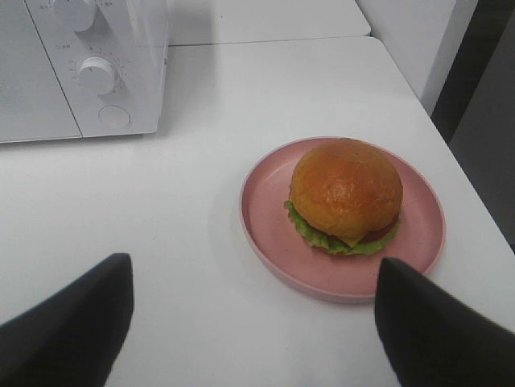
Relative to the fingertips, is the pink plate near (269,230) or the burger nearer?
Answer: The burger
